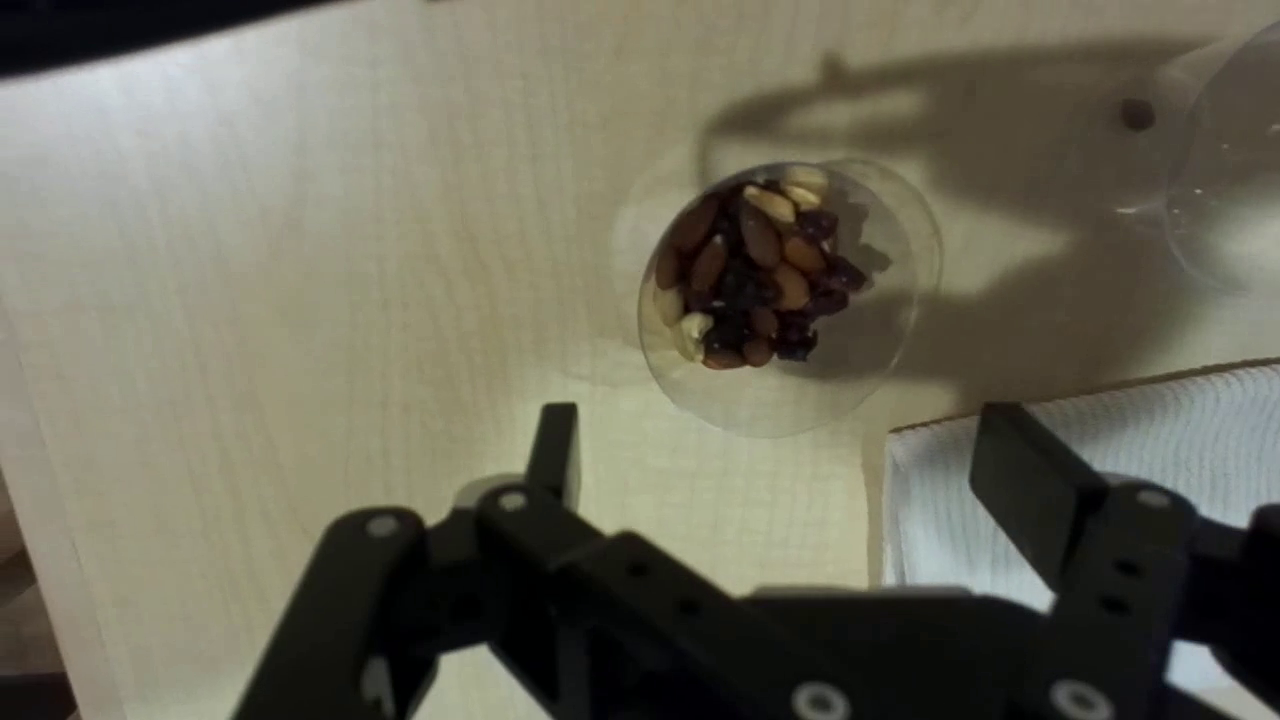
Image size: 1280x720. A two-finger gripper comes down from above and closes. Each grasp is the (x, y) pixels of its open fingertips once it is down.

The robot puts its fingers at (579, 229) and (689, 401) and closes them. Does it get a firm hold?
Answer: No

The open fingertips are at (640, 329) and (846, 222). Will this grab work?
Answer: Yes

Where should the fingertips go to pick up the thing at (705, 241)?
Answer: [[655, 355], [826, 183]]

